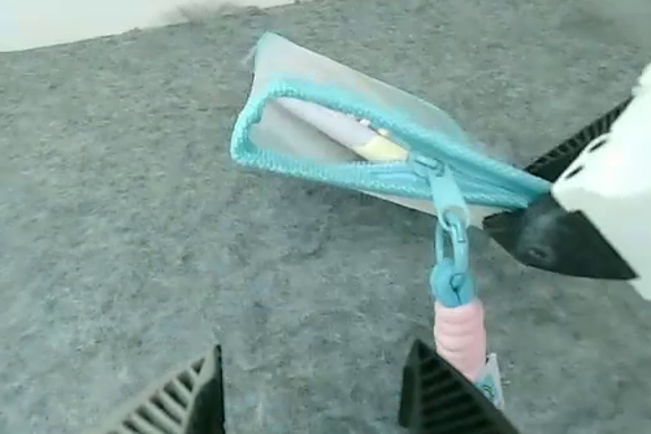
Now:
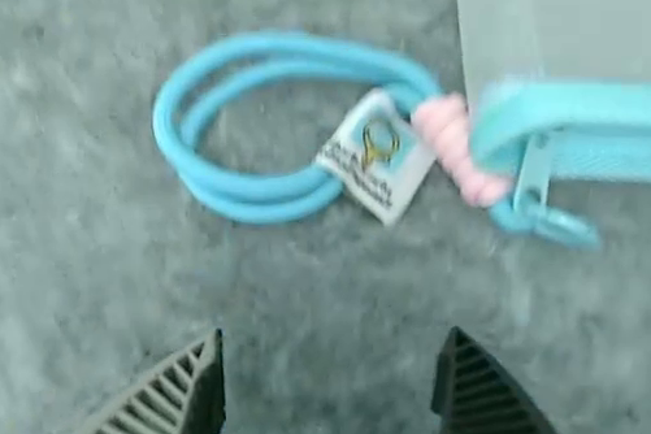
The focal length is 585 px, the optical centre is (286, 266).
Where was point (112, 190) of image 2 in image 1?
out of view
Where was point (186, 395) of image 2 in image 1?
on the gripper
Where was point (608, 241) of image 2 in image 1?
out of view
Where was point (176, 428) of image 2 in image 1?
on the gripper
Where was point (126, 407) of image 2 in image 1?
on the gripper
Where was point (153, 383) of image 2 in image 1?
on the gripper
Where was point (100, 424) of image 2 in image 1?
on the gripper
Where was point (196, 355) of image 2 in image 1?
on the gripper
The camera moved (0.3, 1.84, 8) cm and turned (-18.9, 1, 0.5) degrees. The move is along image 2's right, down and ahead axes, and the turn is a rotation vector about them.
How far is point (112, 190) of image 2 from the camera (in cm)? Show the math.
In image 1: out of view, so can't triangulate
Estimated depth ≈ 17.3 cm
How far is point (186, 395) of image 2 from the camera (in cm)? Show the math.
In image 1: it moves with the camera, so can't triangulate
Estimated depth ≈ 11.0 cm
